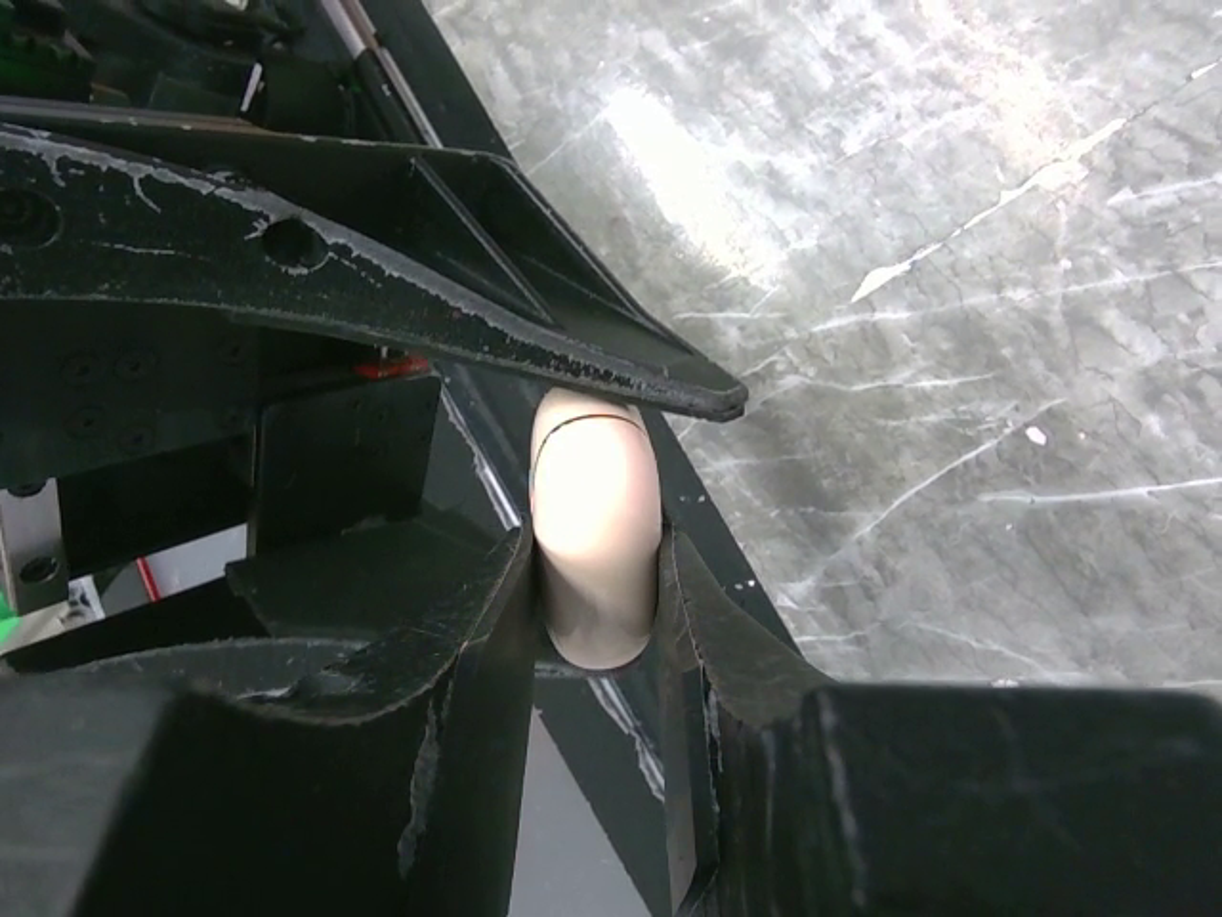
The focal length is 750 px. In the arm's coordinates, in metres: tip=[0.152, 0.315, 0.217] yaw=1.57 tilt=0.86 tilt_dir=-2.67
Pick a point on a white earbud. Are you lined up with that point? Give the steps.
White earbud: at (596, 491)
Going straight down, the gripper lands at: (835, 440)
Error right in the image ≈ 0.011 m, after correcting for the viewing angle (in raw pixels, the point is left of the landing spot)
Error up in the image ≈ 0.016 m, after correcting for the viewing angle (in raw pixels, the point is below the landing spot)
Image right, in the arm's axes = (cos(yaw), sin(yaw)) = (cos(1.57), sin(1.57)) = (0.001, 1.000)
Image up, in the arm's axes = (-sin(yaw), cos(yaw)) = (-1.000, 0.001)
Move = error right × image right + error up × image up = 0.011 × (0.001, 1.000) + 0.016 × (-1.000, 0.001) = (-0.016, 0.011) m
Goal = tip + move = (0.152, 0.315) + (-0.016, 0.011) = (0.136, 0.326) m
Length of the move = √((-0.016)² + 0.011²) = 0.019 m
Lined up (within 0.02 m)? 0.019 < 0.02, so yes
